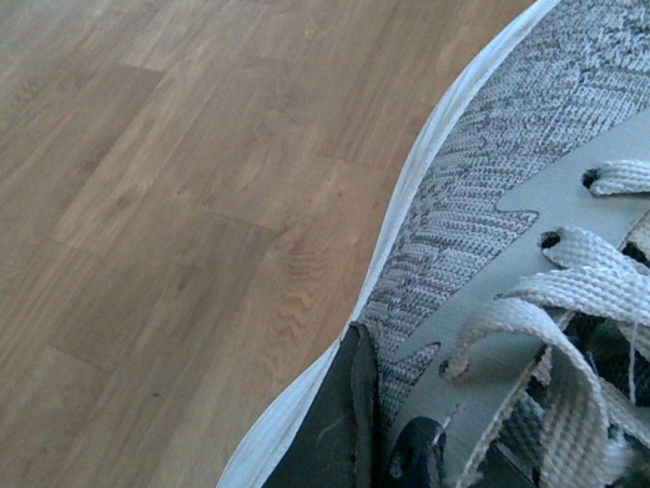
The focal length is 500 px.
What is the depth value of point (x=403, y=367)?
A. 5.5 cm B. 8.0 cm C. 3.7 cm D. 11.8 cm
B
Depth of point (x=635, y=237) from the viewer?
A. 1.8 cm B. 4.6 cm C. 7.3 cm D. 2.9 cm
C
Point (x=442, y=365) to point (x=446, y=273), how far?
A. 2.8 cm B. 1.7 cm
B
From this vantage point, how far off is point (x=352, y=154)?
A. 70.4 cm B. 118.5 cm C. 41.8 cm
A
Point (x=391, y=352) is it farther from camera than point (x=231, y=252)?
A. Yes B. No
B
